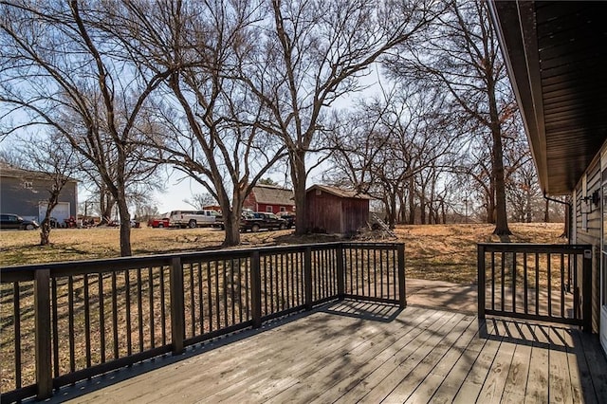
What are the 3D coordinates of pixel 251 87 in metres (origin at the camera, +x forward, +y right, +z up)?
(11.58, -1.64, 3.62)

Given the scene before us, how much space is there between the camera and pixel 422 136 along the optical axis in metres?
16.3

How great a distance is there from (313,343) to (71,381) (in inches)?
75.0

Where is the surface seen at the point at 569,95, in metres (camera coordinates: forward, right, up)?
(2.11, 1.54, 0.62)

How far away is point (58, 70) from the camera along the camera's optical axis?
9062mm

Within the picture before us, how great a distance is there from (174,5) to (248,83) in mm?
2952

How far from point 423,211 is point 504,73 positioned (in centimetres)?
1823

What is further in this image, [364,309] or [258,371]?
[364,309]

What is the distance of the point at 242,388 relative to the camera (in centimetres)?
250

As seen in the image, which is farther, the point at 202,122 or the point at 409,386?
the point at 202,122

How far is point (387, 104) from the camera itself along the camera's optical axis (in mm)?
13594

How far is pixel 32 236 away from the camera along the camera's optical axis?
1642 cm

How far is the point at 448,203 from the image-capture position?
102ft

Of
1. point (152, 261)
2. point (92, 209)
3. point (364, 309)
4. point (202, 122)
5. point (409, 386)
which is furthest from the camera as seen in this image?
point (92, 209)

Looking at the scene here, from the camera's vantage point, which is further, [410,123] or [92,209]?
[92,209]

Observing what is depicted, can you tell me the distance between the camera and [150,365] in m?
2.89

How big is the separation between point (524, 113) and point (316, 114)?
41.3 feet

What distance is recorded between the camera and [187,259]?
3.29 meters

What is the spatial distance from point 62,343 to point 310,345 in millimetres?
3393

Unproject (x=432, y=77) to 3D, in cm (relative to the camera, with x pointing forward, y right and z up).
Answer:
(1338, 473, 456)

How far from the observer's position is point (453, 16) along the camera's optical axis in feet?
42.5

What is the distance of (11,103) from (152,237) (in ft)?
30.8

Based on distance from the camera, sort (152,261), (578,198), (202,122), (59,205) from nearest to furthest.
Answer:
(152,261) → (578,198) → (202,122) → (59,205)
